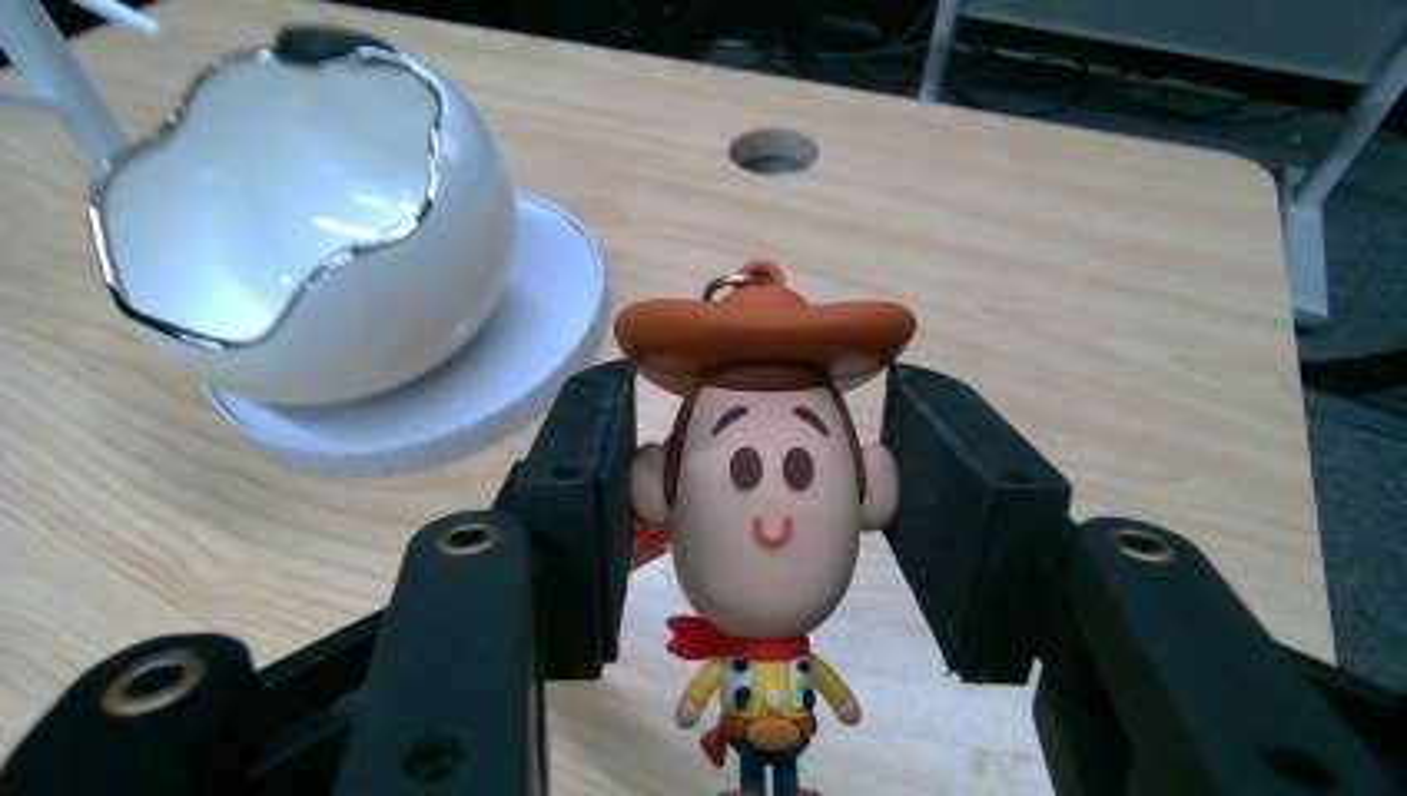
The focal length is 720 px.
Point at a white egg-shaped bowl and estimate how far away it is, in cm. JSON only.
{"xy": [306, 213], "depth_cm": 29.6}
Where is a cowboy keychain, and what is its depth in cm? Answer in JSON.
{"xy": [764, 489], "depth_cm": 8.8}
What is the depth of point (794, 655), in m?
0.087
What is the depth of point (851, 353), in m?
0.091
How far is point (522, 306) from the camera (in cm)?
30.1
